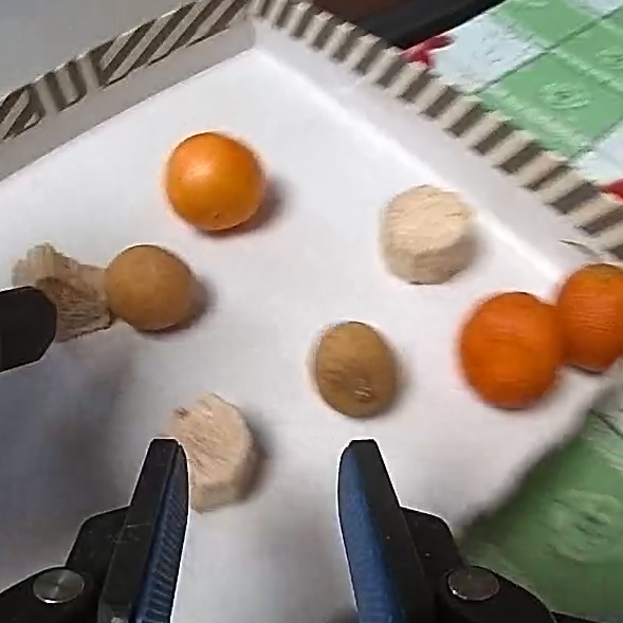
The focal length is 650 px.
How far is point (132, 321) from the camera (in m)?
0.201
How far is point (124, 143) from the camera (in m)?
0.269
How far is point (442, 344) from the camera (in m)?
0.190
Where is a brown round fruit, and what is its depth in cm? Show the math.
Position in the image: (149, 282)
Opposite edges: (117, 255), (183, 322)
Apparent size = sqrt((183 - 117)**2 + (322 - 255)**2) = 94 px
Real size ~ 2.9 cm
Depth = focal length * real size / apparent size = 650 * 2.9 / 94 = 20.1 cm
